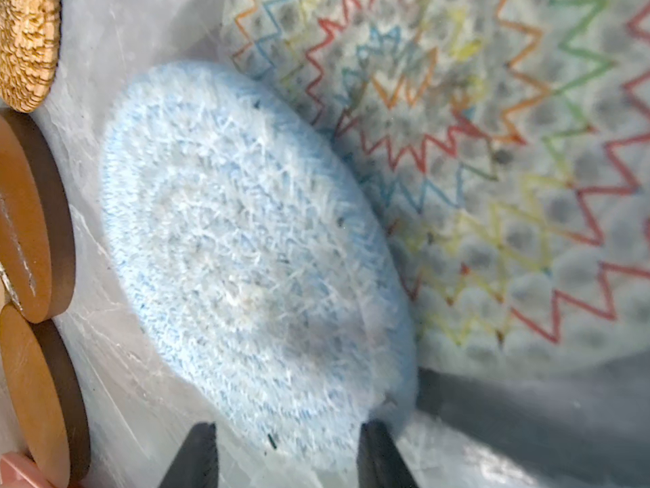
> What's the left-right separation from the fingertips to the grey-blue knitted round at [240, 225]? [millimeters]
Roughly 11 millimeters left.
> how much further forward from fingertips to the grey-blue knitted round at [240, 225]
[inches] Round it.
About 1 inch along the axis.
